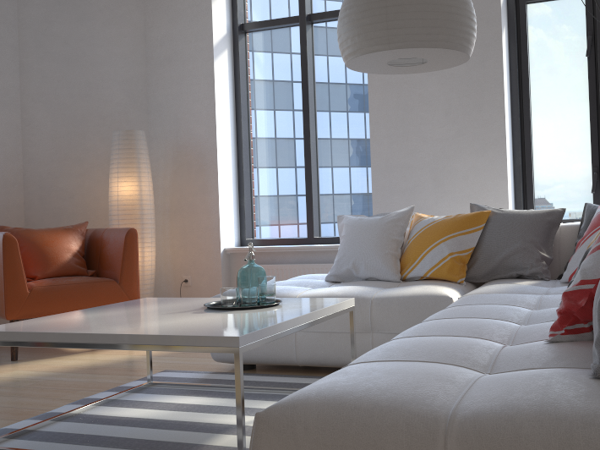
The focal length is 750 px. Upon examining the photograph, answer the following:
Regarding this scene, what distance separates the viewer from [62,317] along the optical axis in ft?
9.94

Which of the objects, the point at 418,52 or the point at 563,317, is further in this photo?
the point at 418,52

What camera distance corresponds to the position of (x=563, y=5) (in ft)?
17.9

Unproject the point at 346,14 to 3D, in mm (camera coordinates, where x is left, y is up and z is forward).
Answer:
(-191, 871, 3093)

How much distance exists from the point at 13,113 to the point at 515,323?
462cm

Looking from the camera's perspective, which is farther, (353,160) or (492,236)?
(353,160)

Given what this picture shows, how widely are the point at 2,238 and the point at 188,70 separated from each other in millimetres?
2238

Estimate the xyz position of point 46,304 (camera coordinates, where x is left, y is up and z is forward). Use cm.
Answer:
(159, -50, 478)

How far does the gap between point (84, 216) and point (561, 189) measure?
3.76m

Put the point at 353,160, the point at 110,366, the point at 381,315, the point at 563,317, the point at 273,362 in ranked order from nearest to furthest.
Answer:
the point at 563,317 < the point at 381,315 < the point at 273,362 < the point at 110,366 < the point at 353,160

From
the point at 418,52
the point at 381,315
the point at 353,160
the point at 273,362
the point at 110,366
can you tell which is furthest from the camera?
the point at 353,160

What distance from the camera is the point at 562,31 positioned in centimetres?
547

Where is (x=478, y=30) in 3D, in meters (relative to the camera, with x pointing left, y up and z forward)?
(-1.27, 1.38, 5.25)

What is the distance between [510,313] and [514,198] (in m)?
2.92

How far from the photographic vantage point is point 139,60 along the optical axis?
6.33 m

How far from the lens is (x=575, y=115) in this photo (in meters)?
5.45

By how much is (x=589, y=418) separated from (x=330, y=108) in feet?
16.6

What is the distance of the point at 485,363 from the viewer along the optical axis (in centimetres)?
191

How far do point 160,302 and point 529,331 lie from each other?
1780 mm

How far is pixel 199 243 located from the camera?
6178 mm

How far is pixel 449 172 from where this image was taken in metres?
5.36

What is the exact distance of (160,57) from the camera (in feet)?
20.7

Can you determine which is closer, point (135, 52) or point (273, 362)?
point (273, 362)
